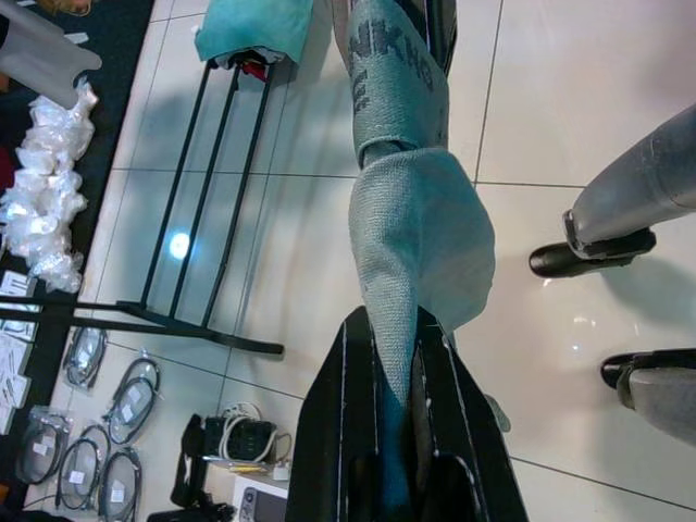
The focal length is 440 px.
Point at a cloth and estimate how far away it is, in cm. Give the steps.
Location: (237, 26)
Edge pixels: (200, 31), (307, 31)
Size in pixels = 307 - 200 = 107 px
Actual size ~ 26.4 cm
Depth = focal length * actual size / size in pixels = 440 * 26.4 / 107 = 108.6 cm
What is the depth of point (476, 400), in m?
0.072
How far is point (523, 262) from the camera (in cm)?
86.4
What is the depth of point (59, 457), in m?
1.136
